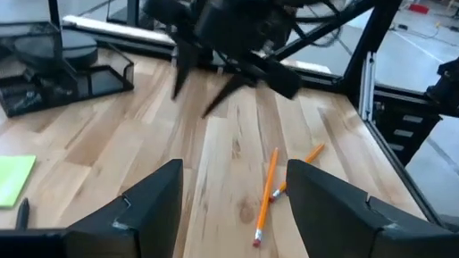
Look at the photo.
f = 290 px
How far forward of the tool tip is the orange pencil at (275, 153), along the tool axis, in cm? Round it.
31 cm
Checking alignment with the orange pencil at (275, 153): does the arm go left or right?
Right
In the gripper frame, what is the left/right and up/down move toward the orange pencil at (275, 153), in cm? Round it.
8 cm right, 14 cm down
